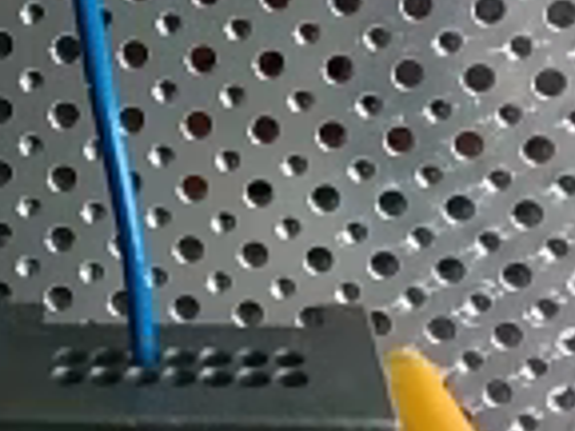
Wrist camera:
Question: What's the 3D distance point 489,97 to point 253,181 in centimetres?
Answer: 7.3 cm

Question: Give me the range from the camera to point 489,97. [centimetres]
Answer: 35.8 cm

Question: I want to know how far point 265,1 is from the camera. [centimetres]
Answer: 34.9 cm

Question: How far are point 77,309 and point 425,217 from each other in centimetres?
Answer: 11.2 cm

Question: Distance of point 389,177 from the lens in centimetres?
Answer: 36.5 cm

